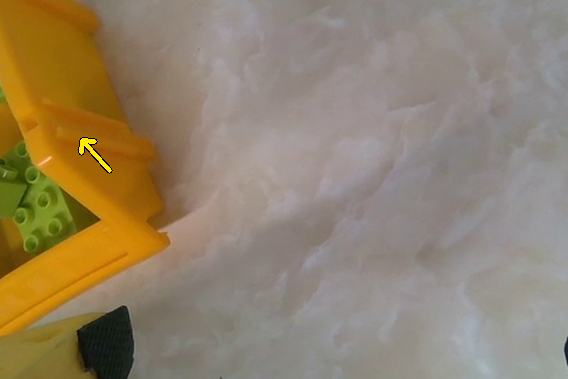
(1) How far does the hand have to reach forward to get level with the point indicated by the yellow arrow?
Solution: 0.106 m
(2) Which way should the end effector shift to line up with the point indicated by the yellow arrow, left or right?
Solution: left
